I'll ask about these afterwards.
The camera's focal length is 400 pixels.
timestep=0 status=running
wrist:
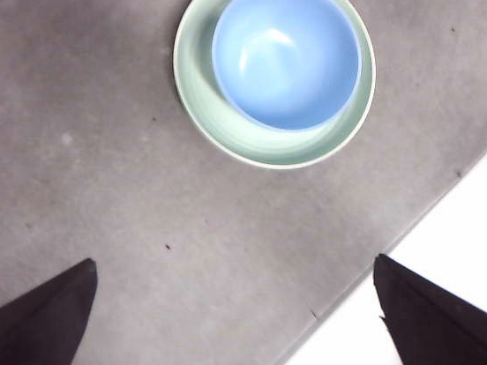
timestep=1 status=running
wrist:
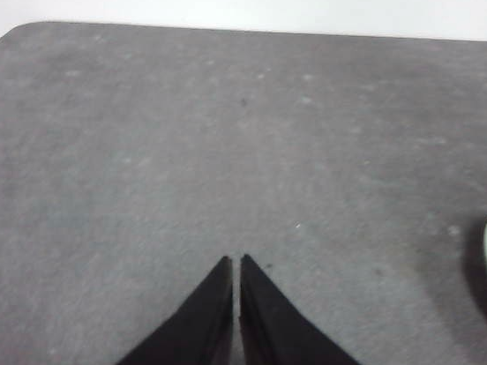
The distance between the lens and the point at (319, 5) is 66.5 cm.
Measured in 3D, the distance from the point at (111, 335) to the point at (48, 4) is 59.3 cm.
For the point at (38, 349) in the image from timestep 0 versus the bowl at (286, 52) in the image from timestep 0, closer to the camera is the point at (38, 349) in the image from timestep 0.
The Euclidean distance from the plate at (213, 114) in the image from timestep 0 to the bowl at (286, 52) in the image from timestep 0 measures 10.1 cm.
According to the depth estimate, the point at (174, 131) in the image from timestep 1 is 39.6 cm from the camera.
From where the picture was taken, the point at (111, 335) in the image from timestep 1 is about 22.0 cm away.
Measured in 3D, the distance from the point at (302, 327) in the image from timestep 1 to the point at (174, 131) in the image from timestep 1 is 33.4 cm.
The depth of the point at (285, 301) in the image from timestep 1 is 9.3 cm.
